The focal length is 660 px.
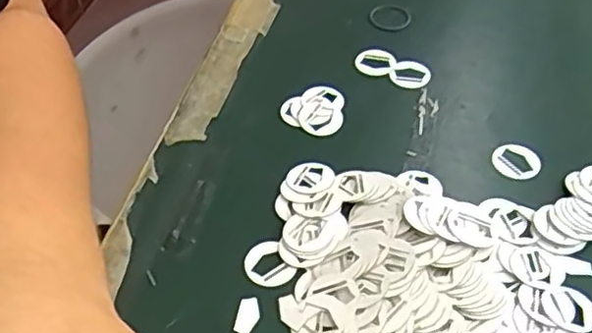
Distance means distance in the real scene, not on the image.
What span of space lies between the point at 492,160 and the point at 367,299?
8.9cm

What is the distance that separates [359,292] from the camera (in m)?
0.21

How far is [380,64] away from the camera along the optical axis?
11.91 inches

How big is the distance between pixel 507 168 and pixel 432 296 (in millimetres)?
74

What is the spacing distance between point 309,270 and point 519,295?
0.07 meters

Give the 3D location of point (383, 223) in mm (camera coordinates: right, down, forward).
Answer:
(31, 20, 230)

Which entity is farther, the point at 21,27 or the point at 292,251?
the point at 21,27

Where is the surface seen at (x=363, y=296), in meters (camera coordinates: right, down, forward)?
(0.022, 0.042, 0.211)

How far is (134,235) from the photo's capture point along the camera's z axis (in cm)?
23.8

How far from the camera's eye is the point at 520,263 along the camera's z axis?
226mm

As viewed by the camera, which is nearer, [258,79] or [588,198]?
[588,198]

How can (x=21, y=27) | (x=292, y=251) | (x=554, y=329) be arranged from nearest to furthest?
(x=554, y=329)
(x=292, y=251)
(x=21, y=27)

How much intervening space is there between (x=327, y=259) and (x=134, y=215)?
0.245 ft

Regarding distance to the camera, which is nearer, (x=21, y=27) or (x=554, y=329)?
(x=554, y=329)

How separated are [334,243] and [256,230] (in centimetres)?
3.0

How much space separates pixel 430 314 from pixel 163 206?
105mm

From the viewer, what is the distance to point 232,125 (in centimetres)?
27.5

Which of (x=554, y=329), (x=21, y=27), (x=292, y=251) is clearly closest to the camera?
(x=554, y=329)

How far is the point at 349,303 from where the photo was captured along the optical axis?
211mm

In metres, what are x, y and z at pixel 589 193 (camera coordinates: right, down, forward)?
(0.109, 0.010, 0.245)

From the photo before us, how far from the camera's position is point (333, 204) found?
242 mm

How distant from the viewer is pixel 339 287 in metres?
0.21

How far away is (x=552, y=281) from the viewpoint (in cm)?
22.1
